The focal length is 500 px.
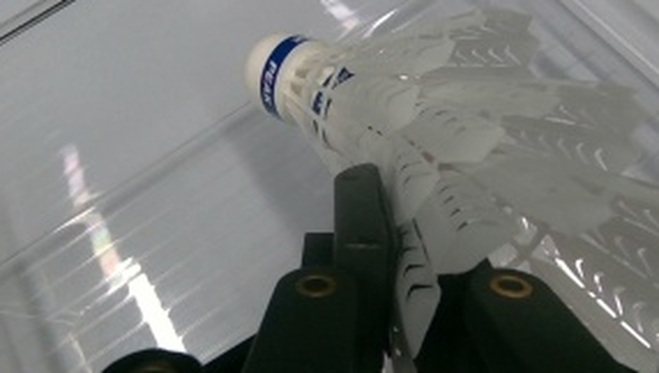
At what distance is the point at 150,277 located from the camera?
174 millimetres

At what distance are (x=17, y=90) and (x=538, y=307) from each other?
0.226 meters

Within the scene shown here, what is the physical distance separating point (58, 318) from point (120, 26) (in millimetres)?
124

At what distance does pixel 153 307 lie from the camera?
0.557 ft

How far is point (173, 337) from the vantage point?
16.5 centimetres

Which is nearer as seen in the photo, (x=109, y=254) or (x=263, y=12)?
(x=109, y=254)

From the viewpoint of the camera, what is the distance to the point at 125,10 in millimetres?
223

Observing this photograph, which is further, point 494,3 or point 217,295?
point 494,3

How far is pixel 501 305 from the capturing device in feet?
0.226

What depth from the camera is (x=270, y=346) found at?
0.061 metres

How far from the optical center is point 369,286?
0.267ft

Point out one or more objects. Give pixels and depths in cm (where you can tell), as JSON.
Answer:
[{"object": "shuttlecock", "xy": [455, 136]}, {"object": "bin floor", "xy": [146, 265], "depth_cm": 17.6}]

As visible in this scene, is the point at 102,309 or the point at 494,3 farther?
the point at 494,3

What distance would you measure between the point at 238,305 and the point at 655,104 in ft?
0.516

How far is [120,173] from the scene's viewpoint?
0.192 metres

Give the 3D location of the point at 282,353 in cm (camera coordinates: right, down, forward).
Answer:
(-0.6, 2.0, 6.0)

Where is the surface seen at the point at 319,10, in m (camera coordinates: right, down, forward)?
(-0.004, -0.072, 0.207)
